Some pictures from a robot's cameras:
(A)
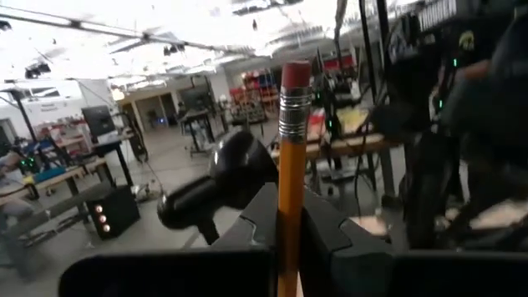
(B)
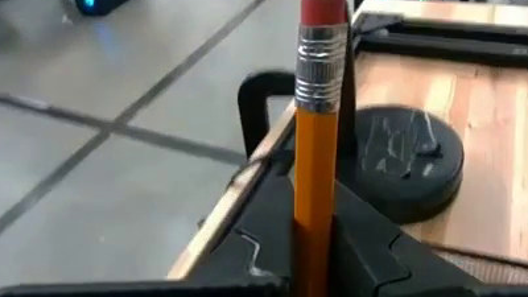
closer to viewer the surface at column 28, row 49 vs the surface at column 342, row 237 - The surface at column 342, row 237.
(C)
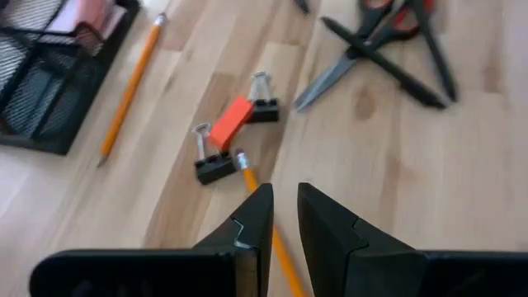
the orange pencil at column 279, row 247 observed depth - 20 cm.
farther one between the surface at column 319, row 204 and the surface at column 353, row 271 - The surface at column 319, row 204.
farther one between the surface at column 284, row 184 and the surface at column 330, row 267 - The surface at column 284, row 184.
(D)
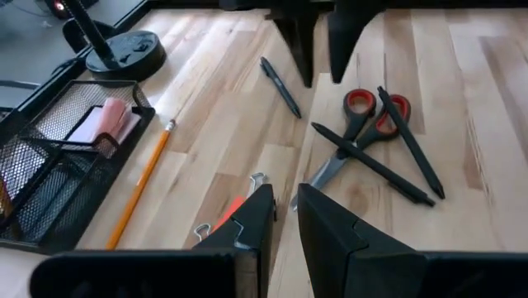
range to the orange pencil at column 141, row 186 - 30 cm.
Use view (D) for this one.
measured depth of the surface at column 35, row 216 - 28 cm.
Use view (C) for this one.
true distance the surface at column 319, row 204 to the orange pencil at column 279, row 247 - 13 cm.
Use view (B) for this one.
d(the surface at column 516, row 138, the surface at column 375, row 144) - 14 cm.
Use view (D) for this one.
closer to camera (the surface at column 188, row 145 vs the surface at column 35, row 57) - The surface at column 188, row 145.
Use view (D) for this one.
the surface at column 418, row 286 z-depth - 4 cm.
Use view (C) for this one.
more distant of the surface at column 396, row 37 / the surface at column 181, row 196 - The surface at column 396, row 37.
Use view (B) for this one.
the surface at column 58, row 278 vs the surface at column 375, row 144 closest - The surface at column 375, row 144.
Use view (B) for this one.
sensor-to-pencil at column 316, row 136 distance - 8 cm.
